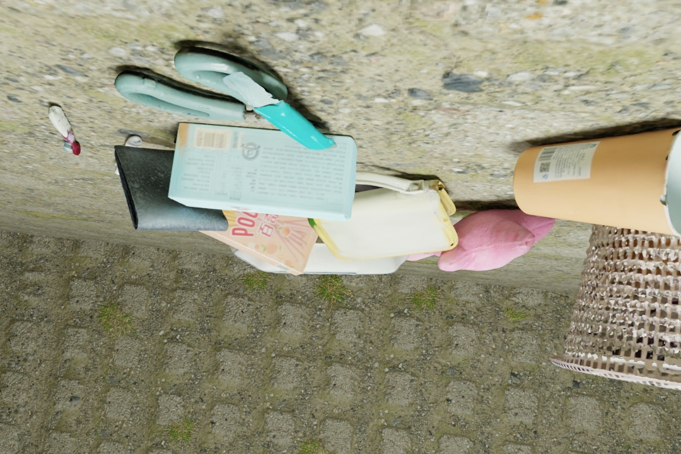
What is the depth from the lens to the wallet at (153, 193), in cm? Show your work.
Edges: (115, 146), (227, 228)
Real size across the view ~ 14.7 cm
Size in pixels = sqrt((227 - 115)**2 + (228 - 146)**2) = 139 px
Focal length ~ 580 px
Depth = focal length * real size / size in pixels = 580 * 14.7 / 139 = 61.3 cm
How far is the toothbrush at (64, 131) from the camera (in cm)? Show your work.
Edges: (51, 104), (76, 155)
Real size across the view ~ 6.1 cm
Size in pixels = sqrt((76 - 51)**2 + (155 - 104)**2) = 57 px
Depth = focal length * real size / size in pixels = 580 * 6.1 / 57 = 62.1 cm
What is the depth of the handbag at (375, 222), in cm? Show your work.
Edges: (309, 222), (454, 206)
Real size across the view ~ 17.4 cm
Size in pixels = sqrt((454 - 309)**2 + (222 - 206)**2) = 146 px
Depth = focal length * real size / size in pixels = 580 * 17.4 / 146 = 69.1 cm
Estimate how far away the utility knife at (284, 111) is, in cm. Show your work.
Edges: (226, 76), (327, 148)
Real size across the view ~ 9.2 cm
Size in pixels = sqrt((327 - 226)**2 + (148 - 76)**2) = 124 px
Depth = focal length * real size / size in pixels = 580 * 9.2 / 124 = 43.0 cm
